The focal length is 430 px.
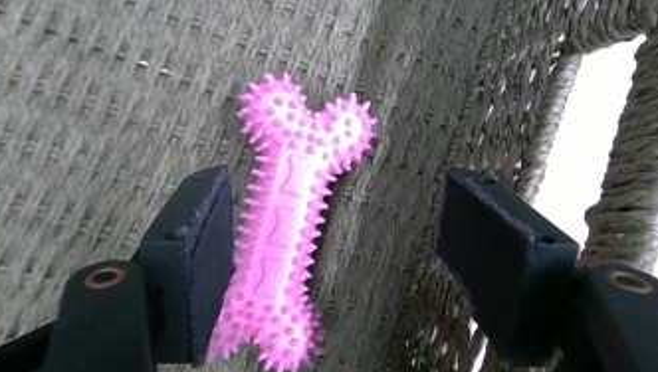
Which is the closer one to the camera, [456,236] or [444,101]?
[456,236]

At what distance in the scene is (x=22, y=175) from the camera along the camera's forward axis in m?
0.175

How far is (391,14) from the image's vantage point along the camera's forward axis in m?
0.204

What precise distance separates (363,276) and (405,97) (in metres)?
0.085

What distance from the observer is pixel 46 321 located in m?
0.177

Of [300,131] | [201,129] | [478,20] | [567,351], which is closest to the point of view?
[567,351]

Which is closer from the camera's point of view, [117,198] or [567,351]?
[567,351]

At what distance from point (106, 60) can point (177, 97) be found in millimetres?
35

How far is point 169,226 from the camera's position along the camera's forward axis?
7.5cm

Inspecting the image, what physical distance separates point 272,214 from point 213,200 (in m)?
0.079

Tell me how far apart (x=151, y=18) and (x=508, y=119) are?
156 mm

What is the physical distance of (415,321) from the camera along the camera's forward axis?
0.620 feet

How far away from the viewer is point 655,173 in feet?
0.319

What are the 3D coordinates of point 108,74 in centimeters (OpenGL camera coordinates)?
(-9.7, 4.9, -18.1)

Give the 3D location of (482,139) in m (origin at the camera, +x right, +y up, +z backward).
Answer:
(0.063, 0.019, -0.182)

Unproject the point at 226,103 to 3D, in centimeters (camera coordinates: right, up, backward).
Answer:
(-4.7, 3.8, -19.3)

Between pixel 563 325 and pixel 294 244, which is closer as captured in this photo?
pixel 563 325

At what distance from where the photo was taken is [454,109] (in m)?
0.208

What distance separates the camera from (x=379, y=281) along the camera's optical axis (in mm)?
202

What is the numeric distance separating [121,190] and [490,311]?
157mm

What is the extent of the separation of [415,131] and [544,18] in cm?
6.8

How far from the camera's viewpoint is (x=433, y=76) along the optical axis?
20.7 cm

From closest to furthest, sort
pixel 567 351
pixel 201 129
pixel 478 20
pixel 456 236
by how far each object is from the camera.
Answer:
pixel 567 351 < pixel 456 236 < pixel 201 129 < pixel 478 20
